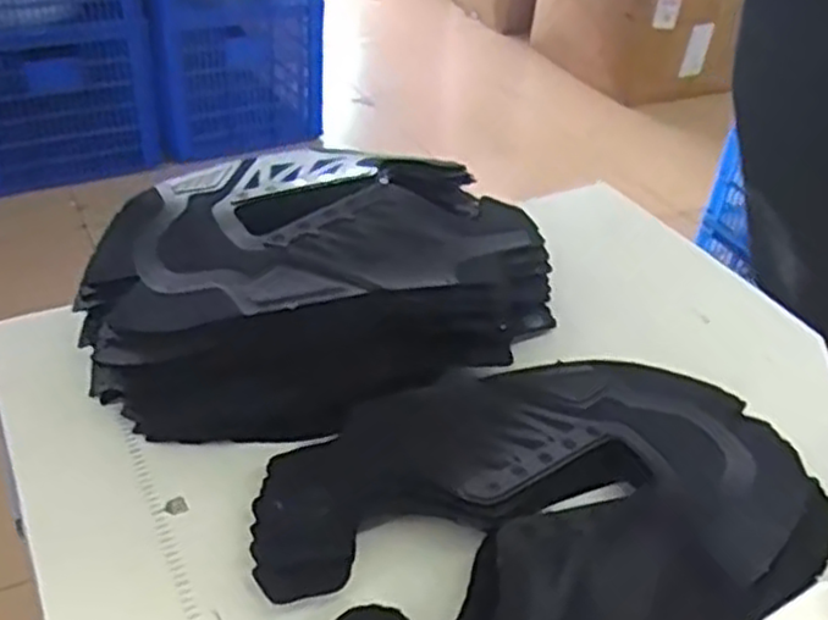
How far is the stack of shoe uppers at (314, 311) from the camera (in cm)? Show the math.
Edges: (78, 339), (544, 245)
Actual size ≈ 32.0 cm
Size in pixels = √((544 - 78)² + (339 - 245)²) = 475 px
Focal length ≈ 840 px
Distance = focal length · actual size / size in pixels = 840 · 32.0 / 475 = 56.6 cm
